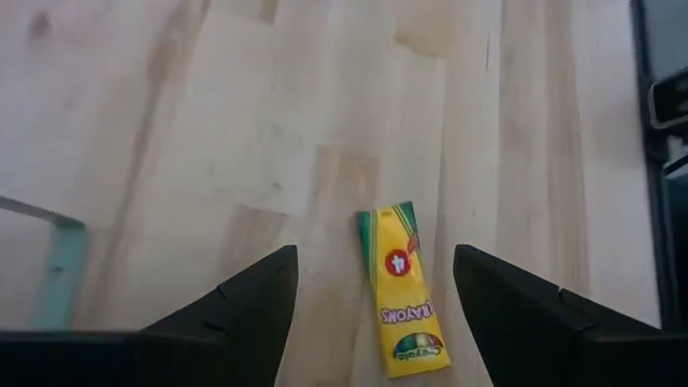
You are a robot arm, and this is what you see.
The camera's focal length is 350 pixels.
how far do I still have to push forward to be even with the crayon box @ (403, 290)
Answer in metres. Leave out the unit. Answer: 0.069
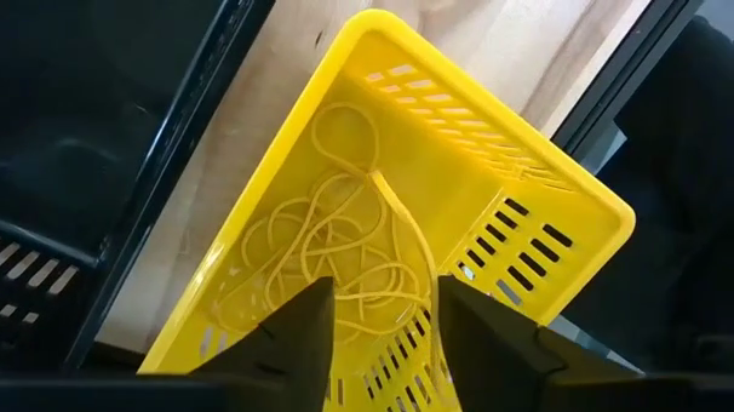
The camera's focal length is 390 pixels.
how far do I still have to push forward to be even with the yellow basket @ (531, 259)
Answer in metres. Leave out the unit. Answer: 0.043
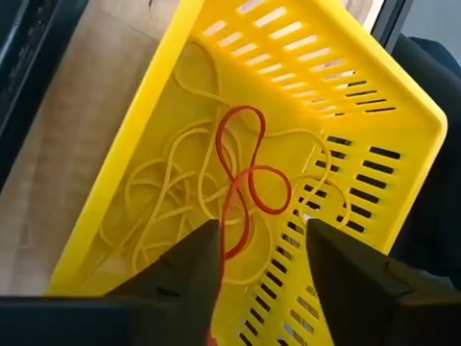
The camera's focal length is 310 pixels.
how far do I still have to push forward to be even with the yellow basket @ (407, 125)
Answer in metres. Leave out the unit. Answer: 0.028
